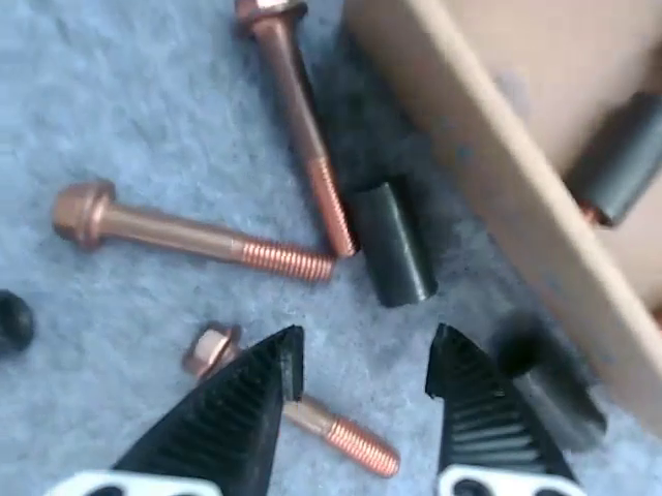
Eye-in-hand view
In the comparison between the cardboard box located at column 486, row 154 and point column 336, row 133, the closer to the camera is the cardboard box located at column 486, row 154.
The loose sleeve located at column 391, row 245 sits 12.8 cm from the camera.
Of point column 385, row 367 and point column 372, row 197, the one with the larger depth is point column 385, row 367.
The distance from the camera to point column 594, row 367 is 15.0 cm.
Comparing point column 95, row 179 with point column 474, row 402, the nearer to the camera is point column 474, row 402.
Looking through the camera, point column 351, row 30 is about 13.1 cm away.
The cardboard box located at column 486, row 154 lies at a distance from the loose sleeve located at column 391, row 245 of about 3.7 cm.
